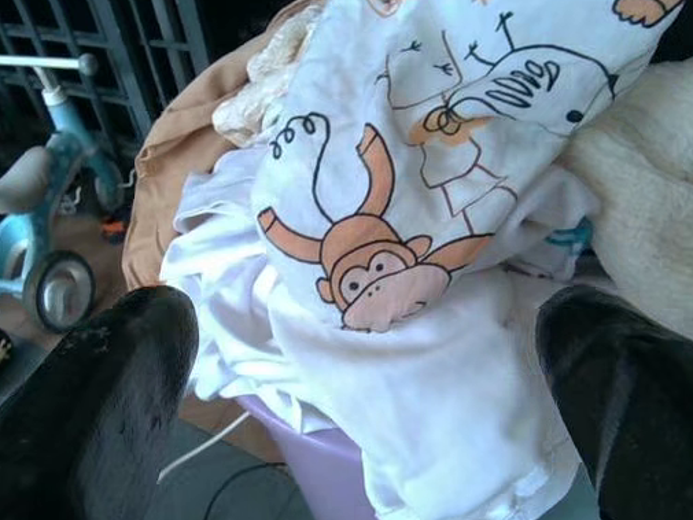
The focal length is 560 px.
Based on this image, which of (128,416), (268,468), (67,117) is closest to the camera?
(128,416)

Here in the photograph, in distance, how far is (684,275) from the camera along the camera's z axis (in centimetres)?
21.2

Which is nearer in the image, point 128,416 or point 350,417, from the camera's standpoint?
point 128,416

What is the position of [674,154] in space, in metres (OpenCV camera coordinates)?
(0.123, -0.040, 0.213)

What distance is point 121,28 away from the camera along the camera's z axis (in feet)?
3.479

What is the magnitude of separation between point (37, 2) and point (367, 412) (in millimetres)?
1257

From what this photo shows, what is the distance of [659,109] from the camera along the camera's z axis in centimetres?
21.4

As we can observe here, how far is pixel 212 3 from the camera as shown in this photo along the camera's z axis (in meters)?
1.027

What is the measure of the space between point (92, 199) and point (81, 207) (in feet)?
0.228

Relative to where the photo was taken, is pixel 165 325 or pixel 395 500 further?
pixel 395 500

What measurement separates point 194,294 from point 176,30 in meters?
0.918

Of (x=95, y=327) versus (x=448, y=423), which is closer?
(x=95, y=327)

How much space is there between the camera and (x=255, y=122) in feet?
1.050

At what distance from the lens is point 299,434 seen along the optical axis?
26.4cm

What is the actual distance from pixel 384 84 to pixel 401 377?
0.346 feet

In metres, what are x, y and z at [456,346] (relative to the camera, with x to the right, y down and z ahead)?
(0.040, 0.031, 0.203)

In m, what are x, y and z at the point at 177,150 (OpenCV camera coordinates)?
(-0.110, -0.072, 0.367)

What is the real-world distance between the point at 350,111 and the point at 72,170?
1.103 m

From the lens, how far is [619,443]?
0.077 meters

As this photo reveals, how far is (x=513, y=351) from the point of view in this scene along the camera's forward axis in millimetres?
198

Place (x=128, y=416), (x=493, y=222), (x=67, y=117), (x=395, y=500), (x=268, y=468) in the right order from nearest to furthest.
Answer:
1. (x=128, y=416)
2. (x=493, y=222)
3. (x=395, y=500)
4. (x=268, y=468)
5. (x=67, y=117)

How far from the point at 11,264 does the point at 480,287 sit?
113.0 centimetres

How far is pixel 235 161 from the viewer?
12.12 inches
